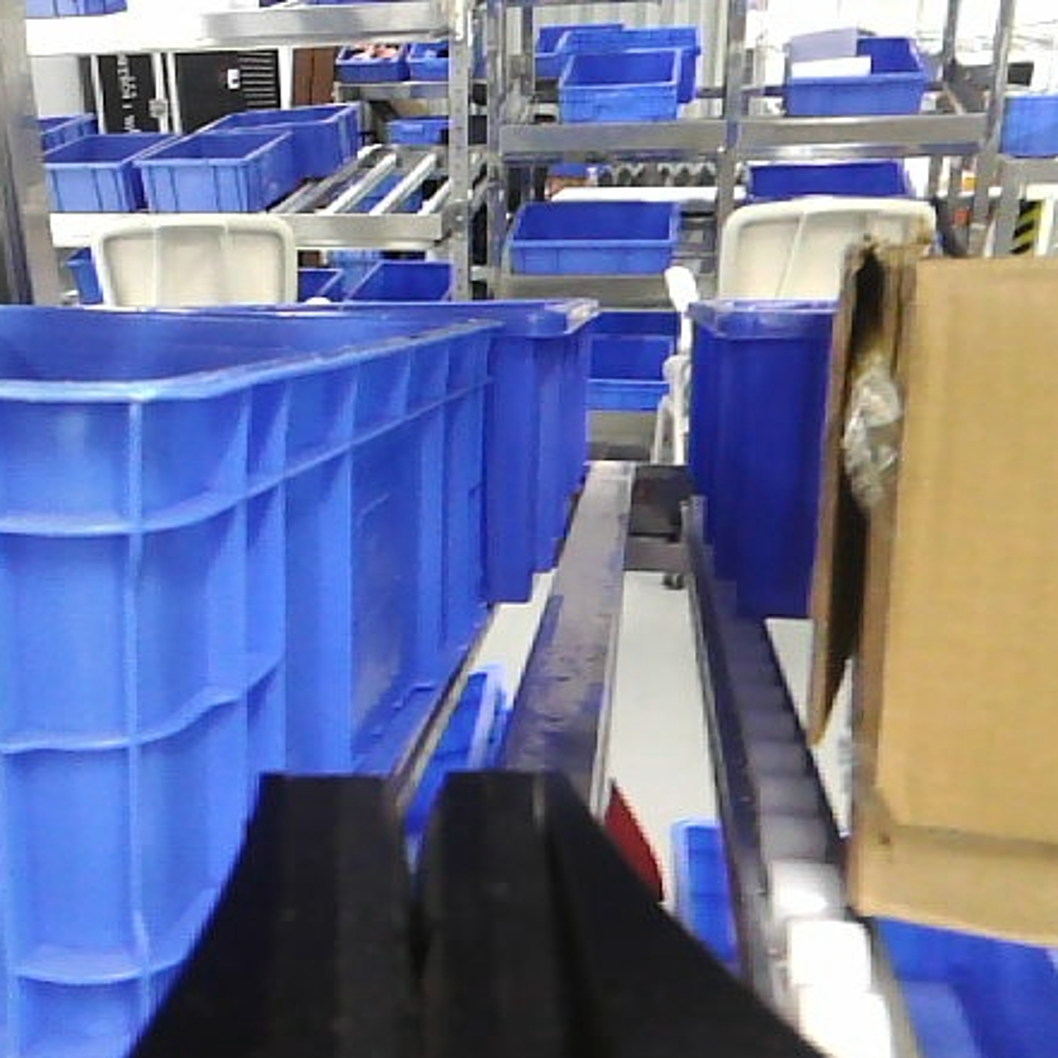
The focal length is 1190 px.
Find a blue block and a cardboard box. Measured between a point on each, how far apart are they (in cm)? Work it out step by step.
Blue block: pixel (3, 598), depth ≈ 24.9 cm
Cardboard box: pixel (999, 586), depth ≈ 31.0 cm
Gap across the image ≈ 23.7 cm
Depth gap = 31.0 - 24.9 = 6.1 cm
Distance = sqrt(gap across the image^2 + depth gap^2) = sqrt(23.7^2 + 6.1^2) = 24.5 cm
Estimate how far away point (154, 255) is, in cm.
224.3
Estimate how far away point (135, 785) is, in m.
0.260
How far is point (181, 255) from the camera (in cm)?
224.8
